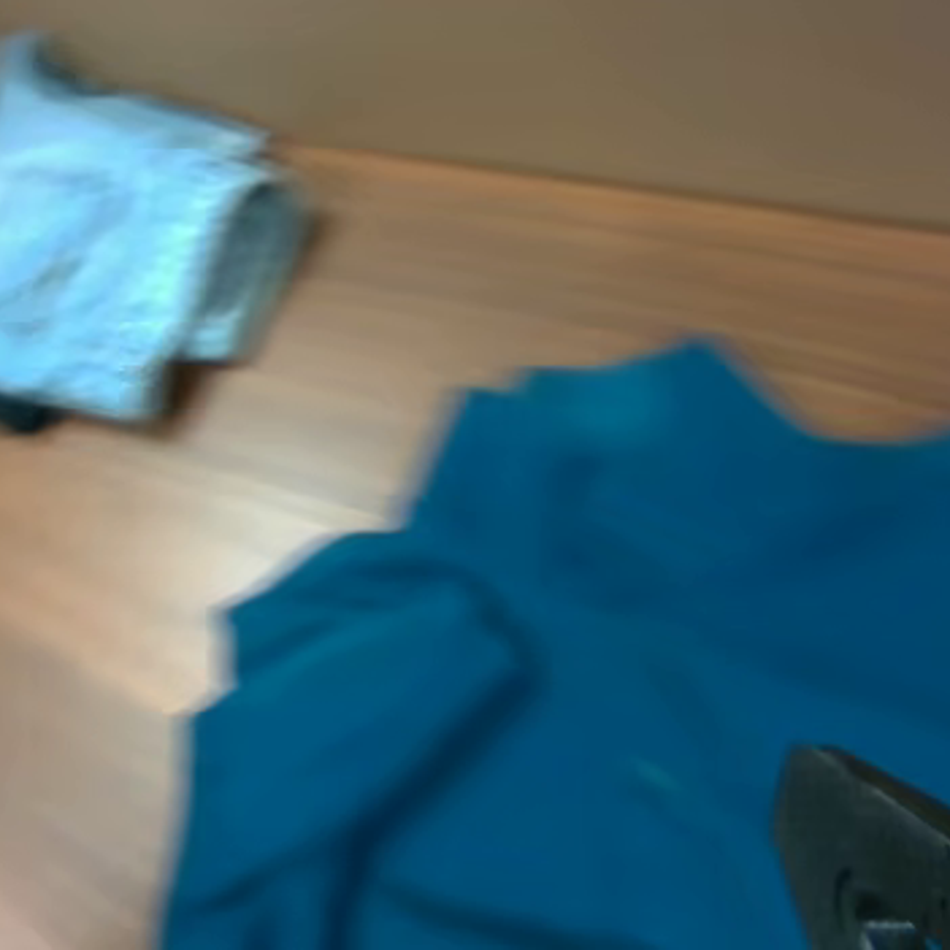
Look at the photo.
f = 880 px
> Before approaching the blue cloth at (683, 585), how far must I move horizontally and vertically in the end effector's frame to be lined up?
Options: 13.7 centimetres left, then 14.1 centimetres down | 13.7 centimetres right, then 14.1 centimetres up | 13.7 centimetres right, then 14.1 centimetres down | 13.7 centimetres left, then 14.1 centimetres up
13.7 centimetres right, then 14.1 centimetres down
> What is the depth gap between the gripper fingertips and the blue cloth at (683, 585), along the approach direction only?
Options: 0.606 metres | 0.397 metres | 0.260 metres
0.260 metres
